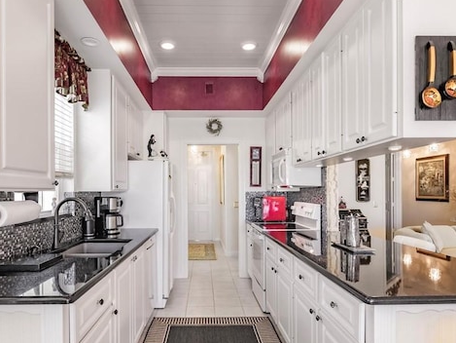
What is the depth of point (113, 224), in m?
3.281
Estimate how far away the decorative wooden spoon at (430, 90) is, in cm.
163.6
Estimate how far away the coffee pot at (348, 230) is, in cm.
229.7
